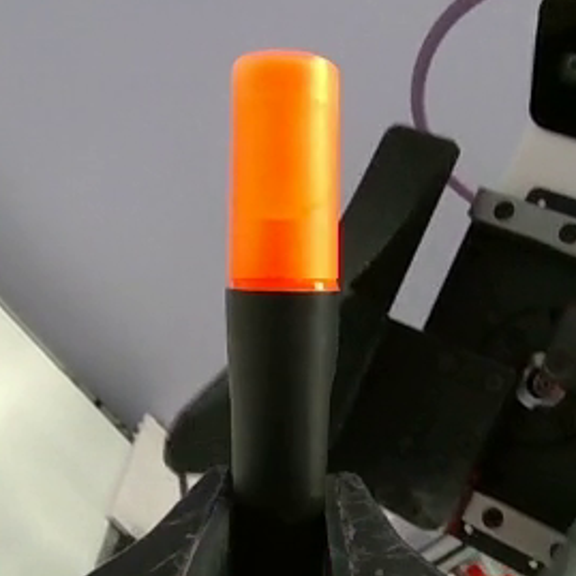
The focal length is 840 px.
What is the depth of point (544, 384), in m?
0.228
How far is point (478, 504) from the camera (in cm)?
22.8
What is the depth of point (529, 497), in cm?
22.8
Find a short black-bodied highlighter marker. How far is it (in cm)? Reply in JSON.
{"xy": [283, 135], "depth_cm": 11.2}
